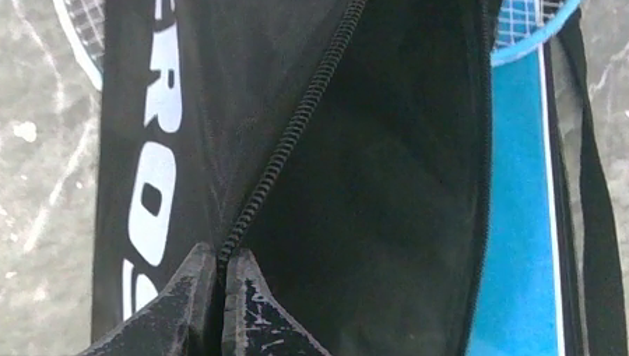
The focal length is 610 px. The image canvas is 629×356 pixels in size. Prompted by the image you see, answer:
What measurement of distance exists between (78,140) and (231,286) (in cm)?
26.0

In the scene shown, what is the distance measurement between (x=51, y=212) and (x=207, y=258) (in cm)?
23.4

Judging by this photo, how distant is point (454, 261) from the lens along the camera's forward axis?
0.25 metres

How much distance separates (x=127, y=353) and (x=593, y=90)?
0.36m

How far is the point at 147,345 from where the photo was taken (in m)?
0.08

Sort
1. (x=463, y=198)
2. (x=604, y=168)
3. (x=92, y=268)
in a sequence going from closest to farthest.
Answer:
1. (x=463, y=198)
2. (x=92, y=268)
3. (x=604, y=168)

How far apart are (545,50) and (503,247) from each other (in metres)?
0.12

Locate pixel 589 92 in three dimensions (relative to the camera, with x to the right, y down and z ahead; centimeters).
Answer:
(16.0, -5.0, 37.2)

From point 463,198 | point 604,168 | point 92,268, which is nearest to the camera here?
point 463,198

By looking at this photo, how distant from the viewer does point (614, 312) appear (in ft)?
1.12

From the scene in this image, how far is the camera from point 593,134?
0.36 meters

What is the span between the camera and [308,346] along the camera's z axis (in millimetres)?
86

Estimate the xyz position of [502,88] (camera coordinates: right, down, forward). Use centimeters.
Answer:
(10.4, -5.0, 35.1)

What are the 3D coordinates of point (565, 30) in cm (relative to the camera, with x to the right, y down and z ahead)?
(14.9, -8.8, 37.8)

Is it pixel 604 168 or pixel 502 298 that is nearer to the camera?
pixel 502 298

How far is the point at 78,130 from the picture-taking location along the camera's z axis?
339mm

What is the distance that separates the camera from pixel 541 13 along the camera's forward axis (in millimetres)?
359

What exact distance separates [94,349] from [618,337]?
32.7cm

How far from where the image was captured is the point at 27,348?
0.31 m

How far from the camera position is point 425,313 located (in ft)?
0.83

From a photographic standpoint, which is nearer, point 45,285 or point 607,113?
point 45,285

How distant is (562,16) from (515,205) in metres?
0.11
